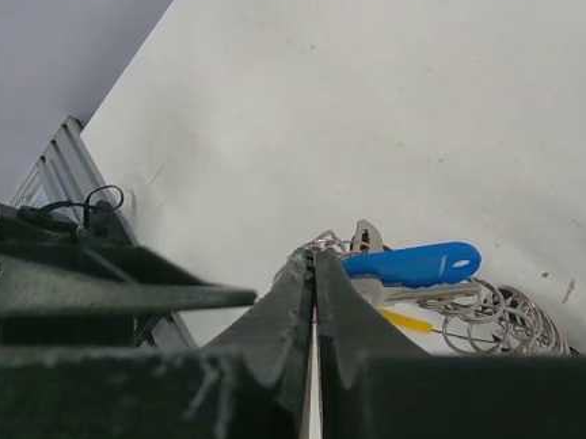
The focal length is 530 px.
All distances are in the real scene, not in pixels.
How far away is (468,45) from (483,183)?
11.6cm

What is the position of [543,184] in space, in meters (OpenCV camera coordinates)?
(0.159, -0.022, 0.326)

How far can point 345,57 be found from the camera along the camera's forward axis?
1.534 ft

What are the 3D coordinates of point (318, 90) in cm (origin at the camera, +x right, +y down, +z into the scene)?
(2.3, -11.8, 47.7)

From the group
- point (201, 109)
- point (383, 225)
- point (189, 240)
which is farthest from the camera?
point (201, 109)

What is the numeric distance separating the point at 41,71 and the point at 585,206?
2.256ft

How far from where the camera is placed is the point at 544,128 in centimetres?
33.6

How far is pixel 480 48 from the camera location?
38.3 cm

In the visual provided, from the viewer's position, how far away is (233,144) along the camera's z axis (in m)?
0.528

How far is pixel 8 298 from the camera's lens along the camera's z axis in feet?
0.519

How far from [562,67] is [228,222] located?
30.6 cm

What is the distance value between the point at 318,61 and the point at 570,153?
0.818 feet

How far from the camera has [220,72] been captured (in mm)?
579

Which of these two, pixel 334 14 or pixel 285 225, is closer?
pixel 285 225

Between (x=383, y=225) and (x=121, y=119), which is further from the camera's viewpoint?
(x=121, y=119)

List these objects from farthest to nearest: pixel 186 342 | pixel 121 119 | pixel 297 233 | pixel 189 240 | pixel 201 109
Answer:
1. pixel 121 119
2. pixel 201 109
3. pixel 189 240
4. pixel 186 342
5. pixel 297 233

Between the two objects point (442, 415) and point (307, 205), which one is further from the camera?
point (307, 205)

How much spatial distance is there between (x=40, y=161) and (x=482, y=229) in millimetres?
672

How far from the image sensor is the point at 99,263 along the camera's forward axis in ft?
0.621

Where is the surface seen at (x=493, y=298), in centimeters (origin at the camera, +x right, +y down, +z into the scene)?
(12.5, 4.9, 32.4)

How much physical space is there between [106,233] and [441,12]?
418mm

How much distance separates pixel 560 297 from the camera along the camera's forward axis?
301 mm

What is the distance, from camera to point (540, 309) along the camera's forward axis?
306mm
